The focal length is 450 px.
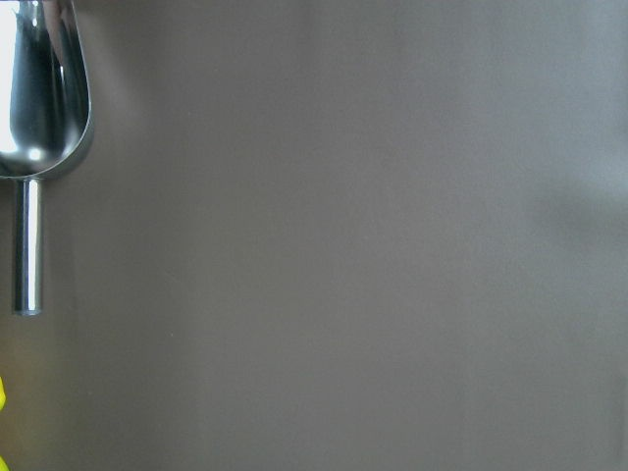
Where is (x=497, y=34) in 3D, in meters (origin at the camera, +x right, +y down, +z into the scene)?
(0.145, -0.159, 0.362)

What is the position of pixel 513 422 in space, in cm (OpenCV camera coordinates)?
(16.6, 15.7, 37.8)

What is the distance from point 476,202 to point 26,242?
1.097ft

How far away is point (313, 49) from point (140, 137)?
15.3 cm

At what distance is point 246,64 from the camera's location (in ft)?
1.170

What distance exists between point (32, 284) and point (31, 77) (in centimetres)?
15.2

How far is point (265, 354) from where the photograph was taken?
36.9 cm

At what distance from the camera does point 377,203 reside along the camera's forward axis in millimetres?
366

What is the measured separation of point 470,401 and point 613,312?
14.0 centimetres

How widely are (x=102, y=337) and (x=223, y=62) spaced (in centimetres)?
23.9

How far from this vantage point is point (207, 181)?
36.0cm

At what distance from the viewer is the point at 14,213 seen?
0.314 meters

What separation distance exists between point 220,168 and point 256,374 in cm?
16.9

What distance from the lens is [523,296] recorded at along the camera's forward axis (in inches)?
14.68

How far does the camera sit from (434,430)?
37.6cm

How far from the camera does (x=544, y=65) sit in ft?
1.193

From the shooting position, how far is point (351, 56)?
359 millimetres

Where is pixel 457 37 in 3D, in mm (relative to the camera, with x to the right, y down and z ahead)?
(113, -156, 361)
